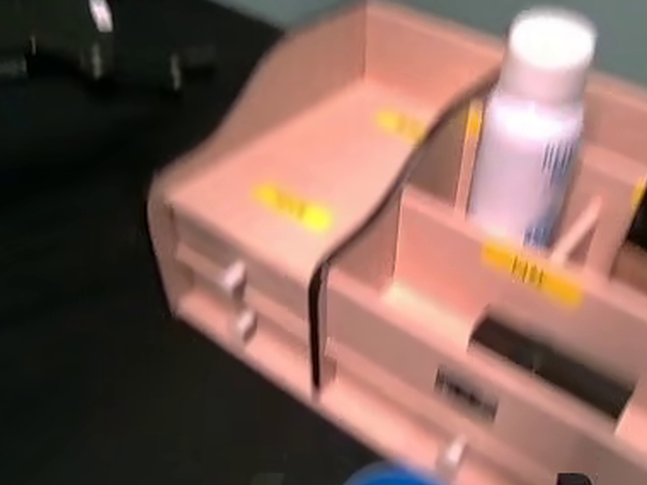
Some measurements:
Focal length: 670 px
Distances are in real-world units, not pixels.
- spatial distance pixel (103, 22) to pixel (637, 17): 35.8 centimeters.
- camera-to-pixel (397, 436) distance: 33.3 centimeters.
- range to pixel (532, 31): 26.7 centimeters.
- proximity winner pixel (435, 142) vs pixel (378, 70): Pixel (435, 142).
- pixel (43, 416) depth: 35.3 centimeters.
- range to pixel (103, 22): 39.9 centimeters.
- depth reading for pixel (637, 17): 47.0 centimeters.
